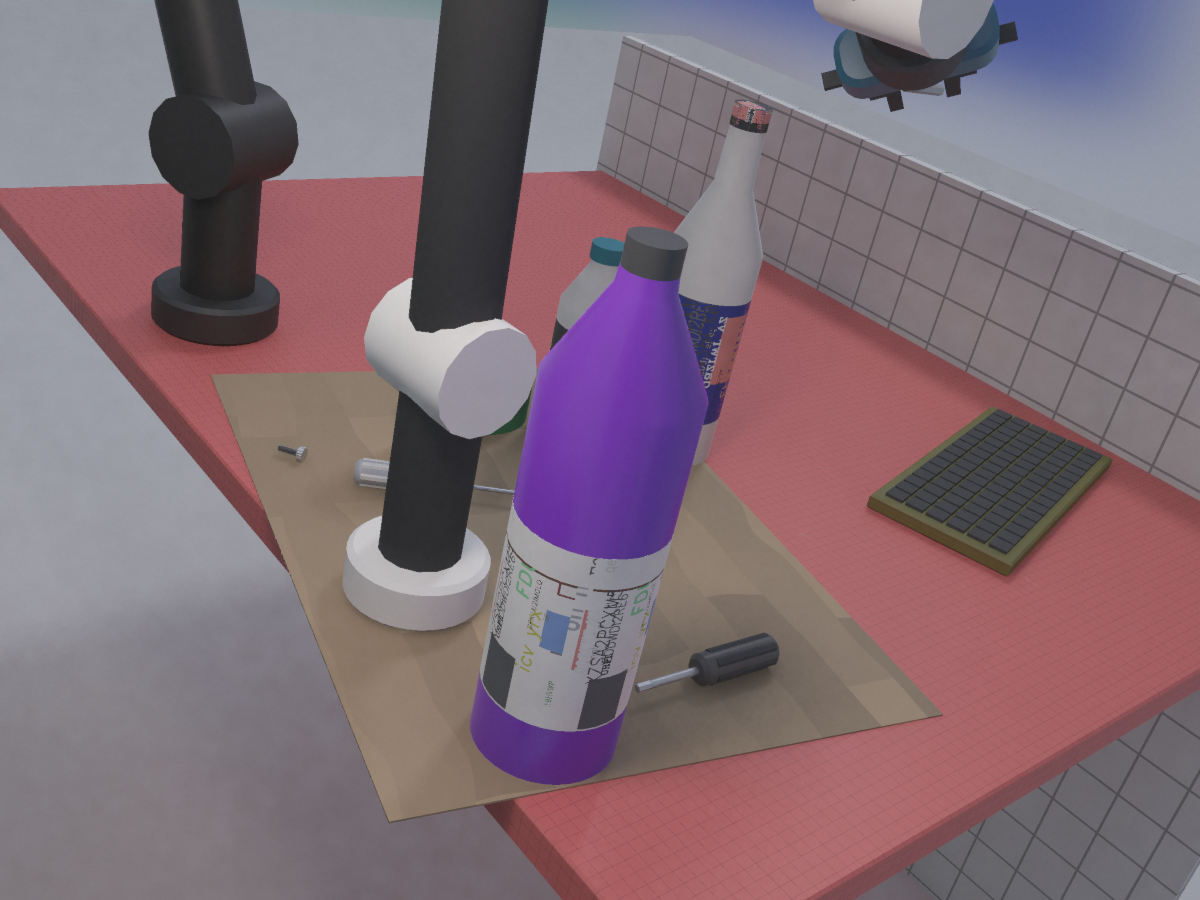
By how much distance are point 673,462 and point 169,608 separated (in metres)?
1.33

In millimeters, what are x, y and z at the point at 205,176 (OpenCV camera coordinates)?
(-324, -224, 1016)

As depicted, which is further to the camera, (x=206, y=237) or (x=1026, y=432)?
(x=1026, y=432)

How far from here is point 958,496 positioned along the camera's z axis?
108.4 centimetres

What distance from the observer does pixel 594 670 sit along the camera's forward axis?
66.2cm

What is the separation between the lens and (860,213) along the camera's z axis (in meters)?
1.47

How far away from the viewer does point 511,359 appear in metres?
0.73

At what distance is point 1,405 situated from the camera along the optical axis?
212.8 centimetres

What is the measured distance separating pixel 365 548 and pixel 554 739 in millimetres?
199

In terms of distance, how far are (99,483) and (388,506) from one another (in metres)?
1.38

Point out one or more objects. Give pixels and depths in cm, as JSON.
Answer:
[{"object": "screwdriver", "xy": [723, 662], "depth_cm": 79.5}, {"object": "keyboard", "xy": [992, 489], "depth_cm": 110.6}]

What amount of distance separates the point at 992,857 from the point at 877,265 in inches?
28.30

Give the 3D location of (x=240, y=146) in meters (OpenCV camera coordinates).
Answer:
(-0.292, -0.246, 1.004)

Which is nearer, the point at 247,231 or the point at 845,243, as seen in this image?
the point at 247,231

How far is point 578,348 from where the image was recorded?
23.58 inches

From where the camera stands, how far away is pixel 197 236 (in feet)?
3.48

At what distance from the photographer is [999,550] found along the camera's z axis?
101.4 cm

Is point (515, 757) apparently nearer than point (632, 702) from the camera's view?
Yes
